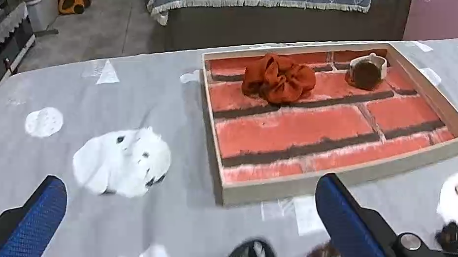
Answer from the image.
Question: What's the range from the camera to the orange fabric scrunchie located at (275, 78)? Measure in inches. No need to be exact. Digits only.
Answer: 15

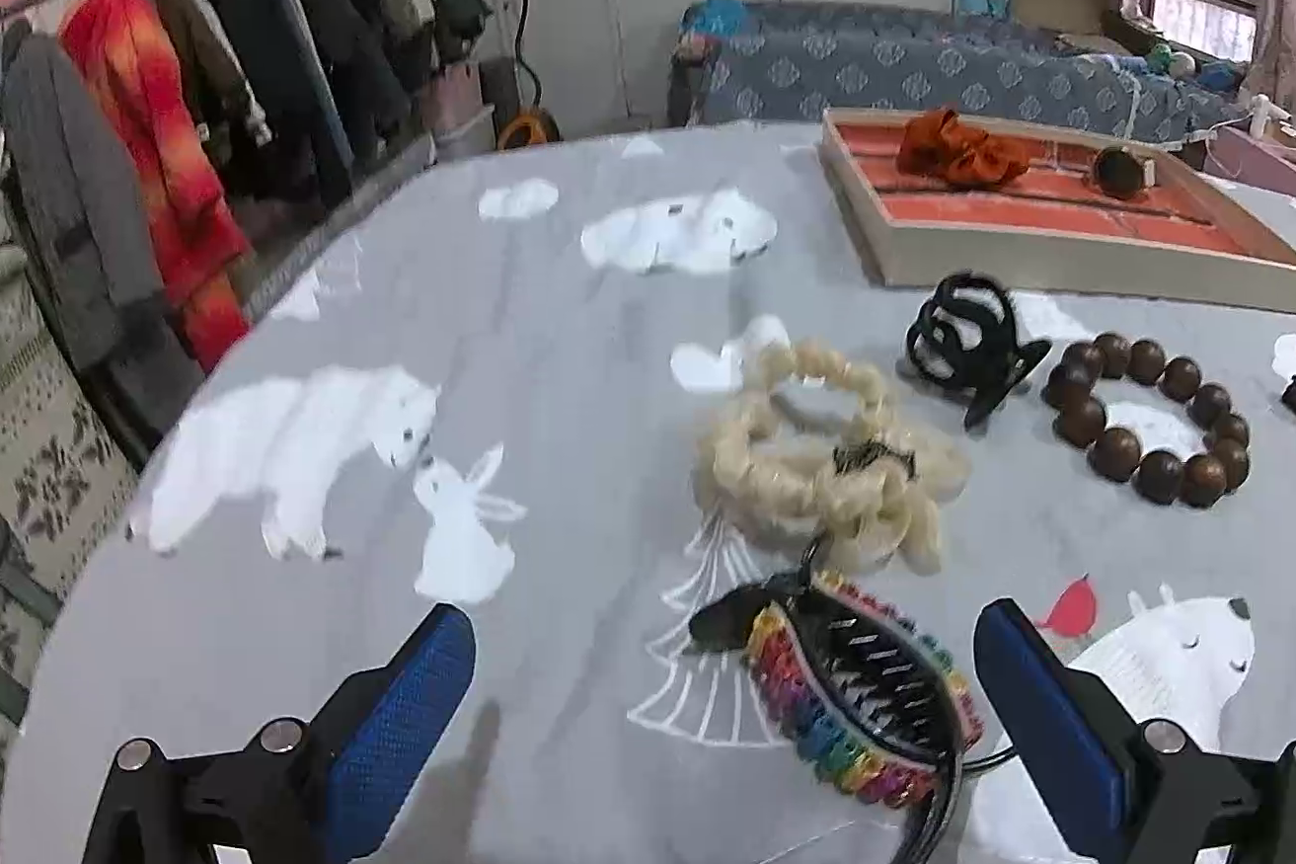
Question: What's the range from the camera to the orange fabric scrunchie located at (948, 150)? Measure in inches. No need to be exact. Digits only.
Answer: 15

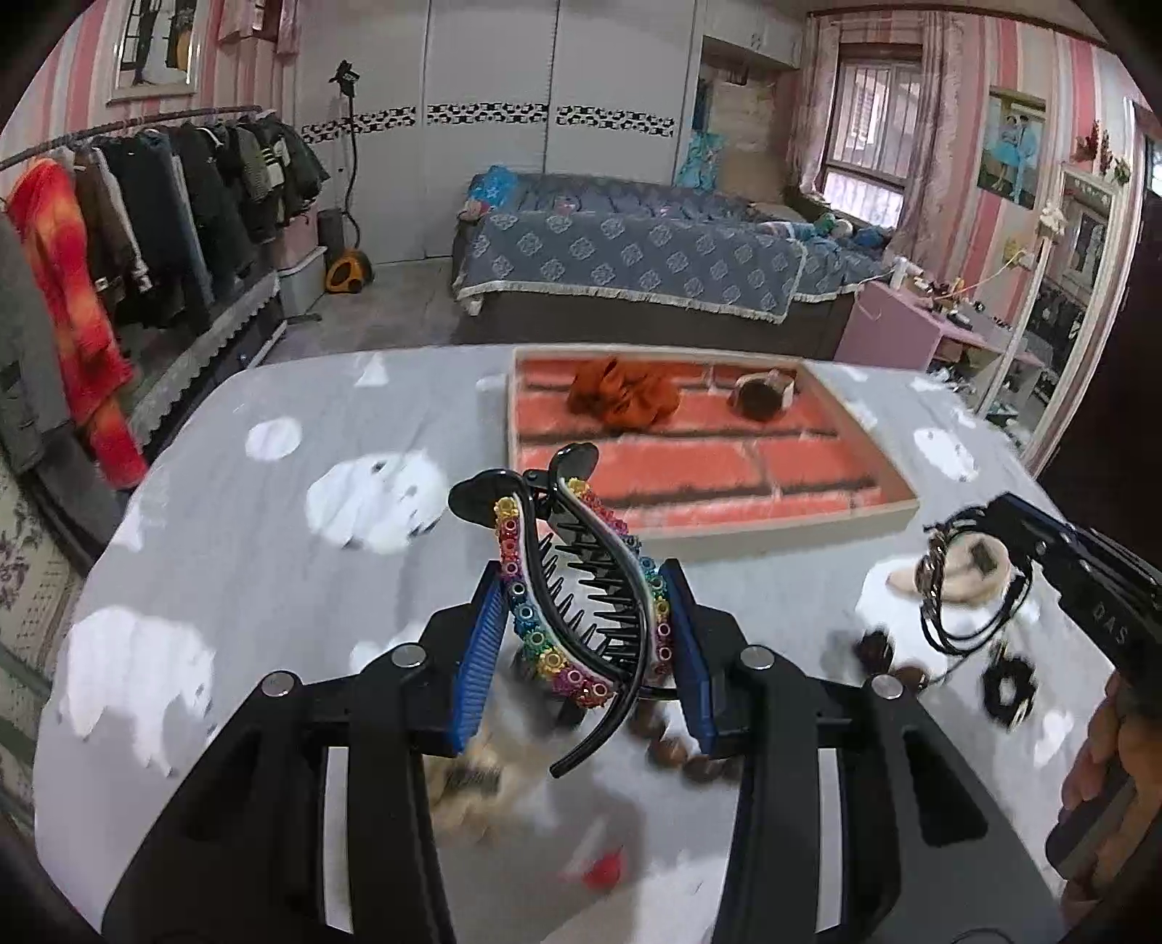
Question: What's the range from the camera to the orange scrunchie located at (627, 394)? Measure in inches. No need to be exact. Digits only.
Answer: 15

